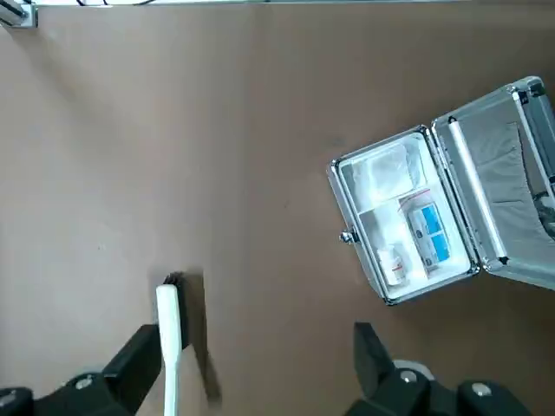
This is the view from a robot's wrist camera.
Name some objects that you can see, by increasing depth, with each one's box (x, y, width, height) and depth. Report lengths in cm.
silver first aid case: [328, 76, 227, 228]; 47.1 cm
clear plastic bag: [352, 142, 74, 67]; 53.4 cm
small white bottle: [377, 244, 29, 42]; 54.1 cm
white plastic packet: [401, 190, 50, 80]; 54.8 cm

